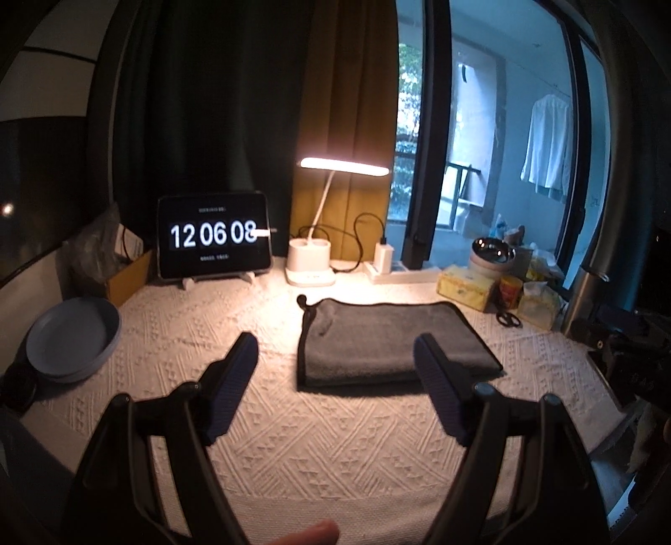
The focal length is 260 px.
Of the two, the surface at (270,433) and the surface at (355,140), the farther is the surface at (355,140).
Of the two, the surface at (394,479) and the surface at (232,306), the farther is the surface at (232,306).
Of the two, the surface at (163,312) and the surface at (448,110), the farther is the surface at (448,110).
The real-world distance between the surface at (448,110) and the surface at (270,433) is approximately 82 cm.
